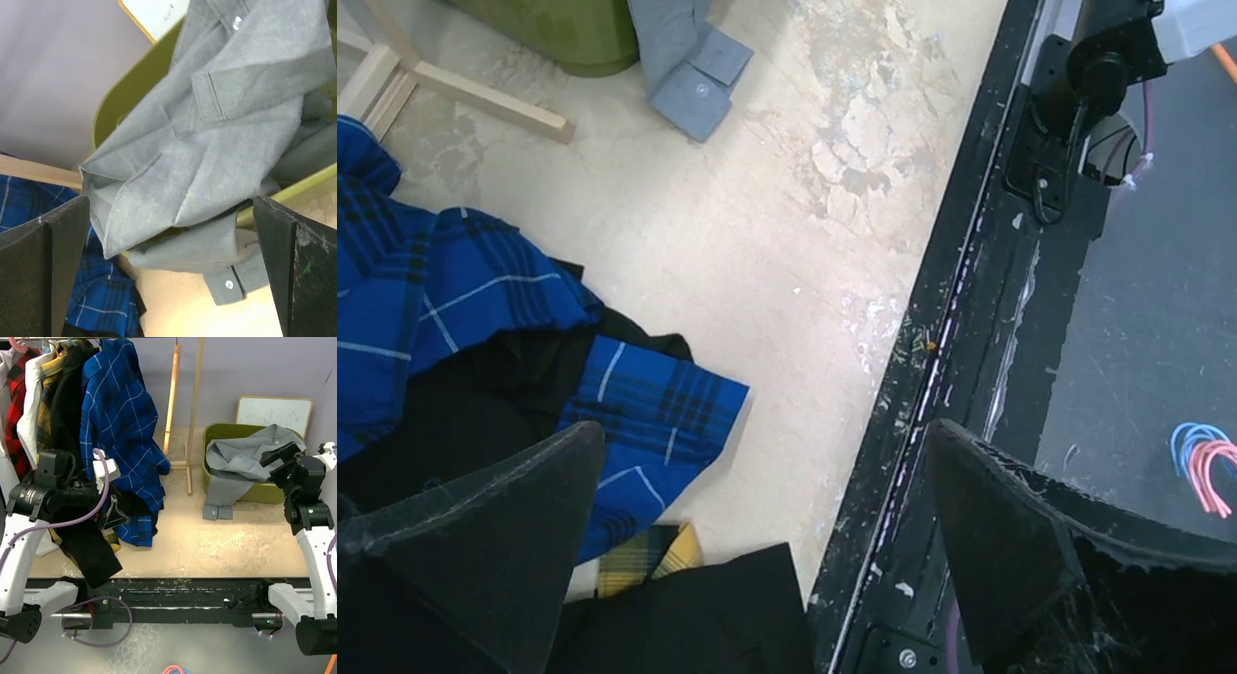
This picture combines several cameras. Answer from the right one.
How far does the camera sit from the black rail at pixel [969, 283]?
51 cm
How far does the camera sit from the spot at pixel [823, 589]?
43 cm
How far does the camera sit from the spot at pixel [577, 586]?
39 cm
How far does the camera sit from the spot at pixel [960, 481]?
12 cm
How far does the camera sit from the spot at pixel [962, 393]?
48 cm
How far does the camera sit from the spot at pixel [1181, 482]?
49 cm
